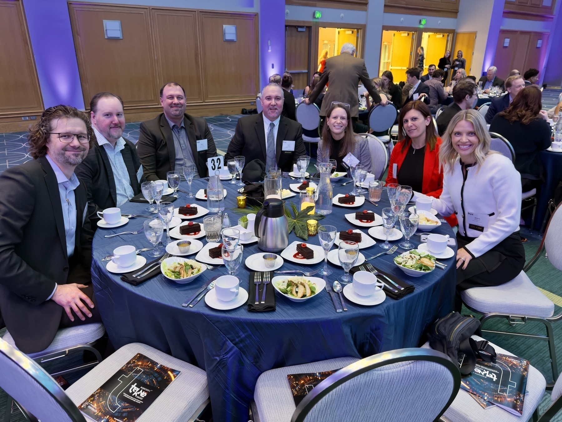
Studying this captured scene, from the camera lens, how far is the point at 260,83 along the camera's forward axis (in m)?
11.2

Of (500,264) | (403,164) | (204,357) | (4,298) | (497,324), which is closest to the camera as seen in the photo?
(204,357)

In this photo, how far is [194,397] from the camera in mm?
1348

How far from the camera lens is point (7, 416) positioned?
1.69 m

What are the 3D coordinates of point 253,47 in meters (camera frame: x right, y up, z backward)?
(-0.82, 4.78, -10.70)

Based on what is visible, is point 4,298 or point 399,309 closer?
point 399,309

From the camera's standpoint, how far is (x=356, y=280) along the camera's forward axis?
1410 millimetres

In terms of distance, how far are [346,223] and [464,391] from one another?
0.98 metres

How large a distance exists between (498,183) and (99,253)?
2156 millimetres

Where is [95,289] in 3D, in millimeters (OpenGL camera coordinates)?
(-866, -365, -1712)

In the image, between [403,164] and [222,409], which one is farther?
[403,164]

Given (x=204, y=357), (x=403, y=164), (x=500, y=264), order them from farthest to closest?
(x=403, y=164) → (x=500, y=264) → (x=204, y=357)

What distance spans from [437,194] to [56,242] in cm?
247

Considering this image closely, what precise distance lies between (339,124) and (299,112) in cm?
265

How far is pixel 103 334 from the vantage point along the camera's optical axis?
179 centimetres

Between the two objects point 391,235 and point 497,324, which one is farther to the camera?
point 497,324

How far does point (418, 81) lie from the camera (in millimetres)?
7695

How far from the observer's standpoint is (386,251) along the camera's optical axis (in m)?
1.79

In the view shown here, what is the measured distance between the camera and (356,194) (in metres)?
2.53

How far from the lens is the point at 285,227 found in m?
1.73

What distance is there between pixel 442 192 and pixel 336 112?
4.02 feet

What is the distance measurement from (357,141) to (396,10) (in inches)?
481

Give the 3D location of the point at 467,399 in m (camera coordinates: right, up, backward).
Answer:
(0.67, -0.68, -1.33)
